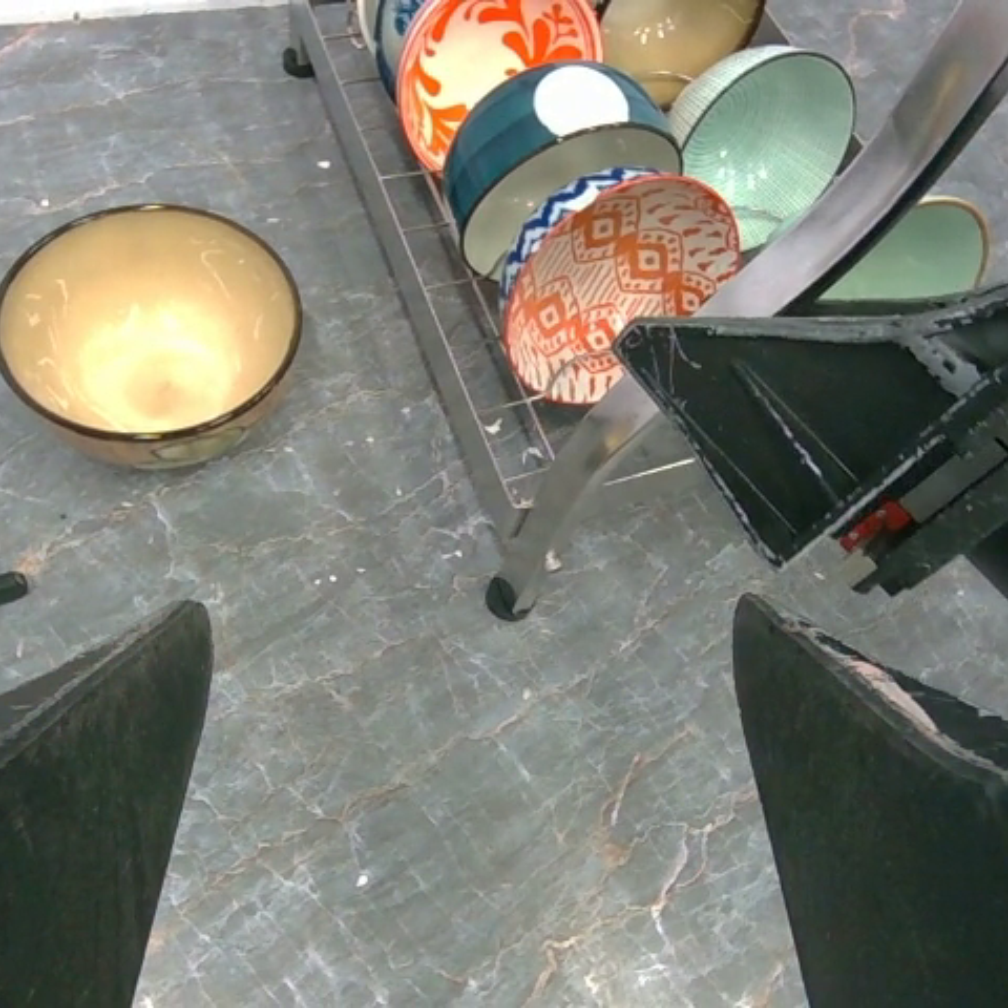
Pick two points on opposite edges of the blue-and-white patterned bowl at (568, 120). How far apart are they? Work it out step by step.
True size ~ 9.8 cm
Edge pixels: (450, 207), (646, 93)
Size in pixels = sqrt((646 - 450)**2 + (207 - 93)**2) = 227 px
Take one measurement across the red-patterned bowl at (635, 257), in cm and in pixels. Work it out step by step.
True size ~ 11.3 cm
Edge pixels: (515, 369), (711, 191)
Size in pixels = sqrt((711 - 515)**2 + (369 - 191)**2) = 265 px
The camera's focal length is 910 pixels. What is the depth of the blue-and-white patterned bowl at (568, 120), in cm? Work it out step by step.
Depth = focal length * true size / size in pixels = 910 * 9.8 / 227 = 39.3 cm
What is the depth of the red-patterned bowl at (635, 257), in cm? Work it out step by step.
Depth = focal length * true size / size in pixels = 910 * 11.3 / 265 = 38.8 cm
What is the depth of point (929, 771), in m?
0.08
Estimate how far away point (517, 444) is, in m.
0.47
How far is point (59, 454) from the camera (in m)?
0.43
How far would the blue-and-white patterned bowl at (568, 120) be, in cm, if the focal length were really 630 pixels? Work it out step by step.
Depth = focal length * true size / size in pixels = 630 * 9.8 / 227 = 27.2 cm
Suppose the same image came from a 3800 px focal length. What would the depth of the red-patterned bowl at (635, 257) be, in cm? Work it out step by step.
Depth = focal length * true size / size in pixels = 3800 * 11.3 / 265 = 162.0 cm
